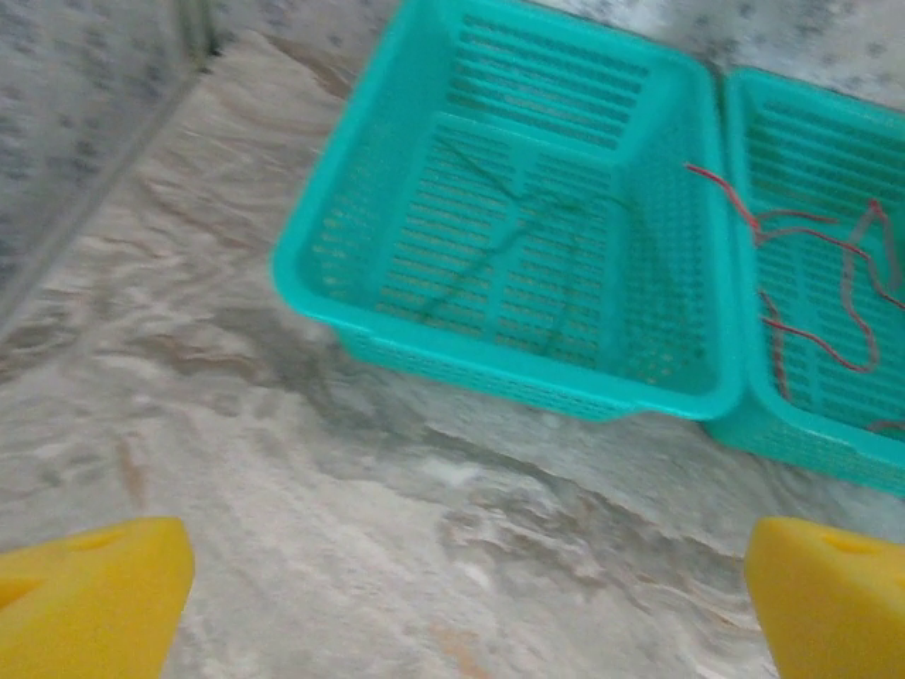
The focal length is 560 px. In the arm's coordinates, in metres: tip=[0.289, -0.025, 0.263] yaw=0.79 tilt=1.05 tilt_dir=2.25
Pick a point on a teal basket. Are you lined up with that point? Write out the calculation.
Teal basket: pixel (504, 232)
Going straight down, the gripper lands at: (382, 660)
Offset right in the image ≈ 0.075 m
Offset up in the image ≈ 0.312 m
Image right, in the arm's axes = (cos(yaw), sin(yaw)) = (cos(0.79), sin(0.79)) = (0.704, 0.710)
Image up, in the arm's axes = (-sin(yaw), cos(yaw)) = (-0.710, 0.704)
Move = offset right · image right + offset up · image up = 0.075 · (0.704, 0.710) + 0.312 · (-0.710, 0.704) = (-0.169, 0.273) m
Goal = tip + move = (0.289, -0.025) + (-0.169, 0.273) = (0.120, 0.248) m
Length of the move = √((-0.169)² + 0.273²) = 0.321 m
Lined up (within 0.02 m)? 0.321 ≥ 0.02, so no
